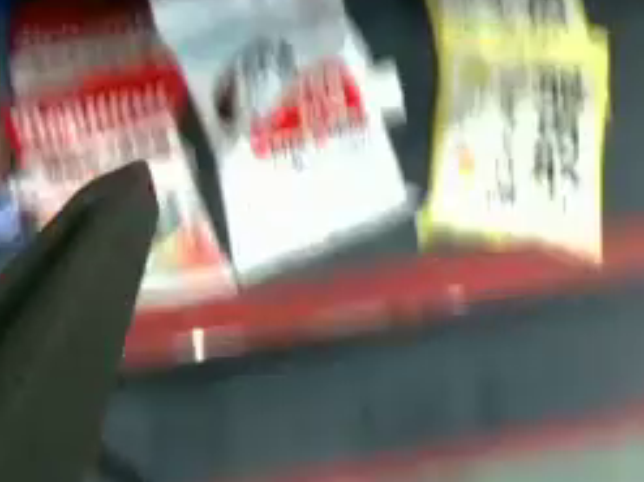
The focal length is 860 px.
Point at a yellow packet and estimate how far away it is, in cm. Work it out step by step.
Pixel: (525, 82)
Edge pixels: (437, 137), (604, 145)
Span in the image = √((604 − 437)² + (145 − 137)²) = 167 px
Actual span ≈ 12.7 cm
Distance = focal length × actual span / span in the image = 860 × 12.7 / 167 = 65.4 cm
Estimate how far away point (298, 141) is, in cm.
61.2
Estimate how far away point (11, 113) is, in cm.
59.9
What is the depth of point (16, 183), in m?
0.598
